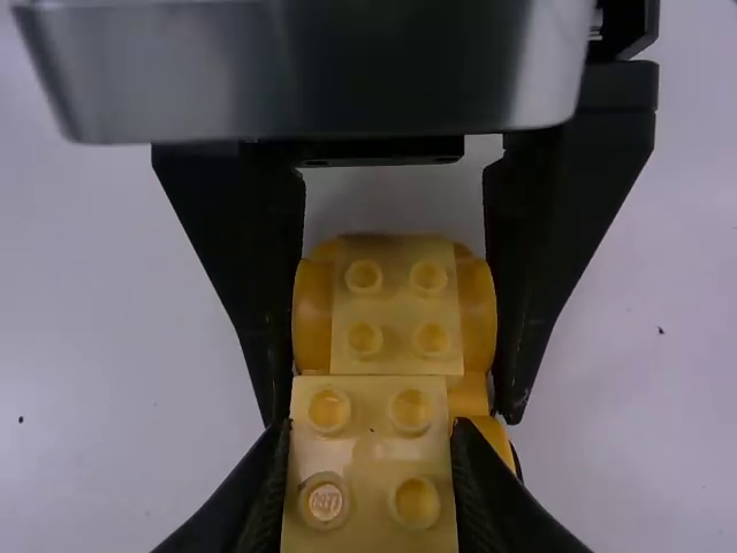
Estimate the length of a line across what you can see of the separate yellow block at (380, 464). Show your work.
Real size ≈ 3.1 cm
Opposite edges: (289, 464), (449, 464)
Size in pixels = 449 - 289 = 160 px
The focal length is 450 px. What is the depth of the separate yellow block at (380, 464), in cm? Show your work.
Distance from the camera = focal length * real size / size in pixels = 450 * 3.1 / 160 = 8.7 cm
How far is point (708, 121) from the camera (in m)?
0.188
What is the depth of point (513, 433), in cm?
13.7
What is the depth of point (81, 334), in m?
0.153
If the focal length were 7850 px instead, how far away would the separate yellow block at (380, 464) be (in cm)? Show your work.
Distance from the camera = focal length * real size / size in pixels = 7850 * 3.1 / 160 = 152.1 cm
